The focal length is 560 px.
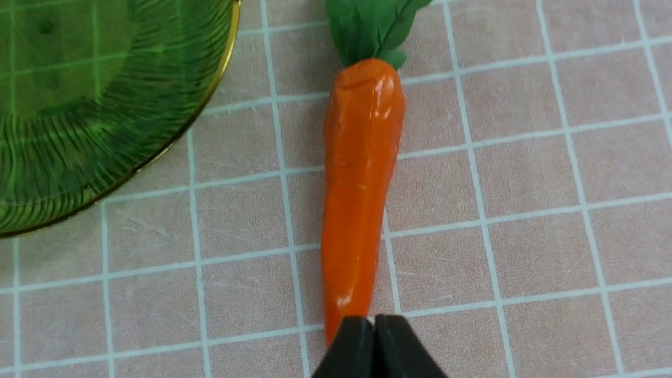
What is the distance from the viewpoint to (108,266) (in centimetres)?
29.3

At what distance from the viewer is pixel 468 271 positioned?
0.895 ft

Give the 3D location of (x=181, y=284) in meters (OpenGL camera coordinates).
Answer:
(-0.078, -0.049, -0.287)

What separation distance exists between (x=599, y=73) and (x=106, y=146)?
257mm

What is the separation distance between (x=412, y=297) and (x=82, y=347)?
0.168 meters

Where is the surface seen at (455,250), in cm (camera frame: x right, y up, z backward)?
(5.9, -3.0, -27.5)

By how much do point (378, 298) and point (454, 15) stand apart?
15.2 cm

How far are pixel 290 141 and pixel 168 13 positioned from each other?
0.100 meters

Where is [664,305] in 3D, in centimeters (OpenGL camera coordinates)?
(15.5, -5.5, -26.0)

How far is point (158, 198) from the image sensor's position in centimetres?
29.7

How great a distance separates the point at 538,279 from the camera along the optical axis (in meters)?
0.268

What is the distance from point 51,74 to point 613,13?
0.983 ft

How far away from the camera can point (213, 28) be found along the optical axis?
293mm

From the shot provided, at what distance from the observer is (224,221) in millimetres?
291

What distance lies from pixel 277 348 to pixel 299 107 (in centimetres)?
12.3

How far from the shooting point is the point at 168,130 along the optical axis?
28.1 cm

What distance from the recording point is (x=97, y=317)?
0.289 meters

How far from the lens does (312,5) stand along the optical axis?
308 mm
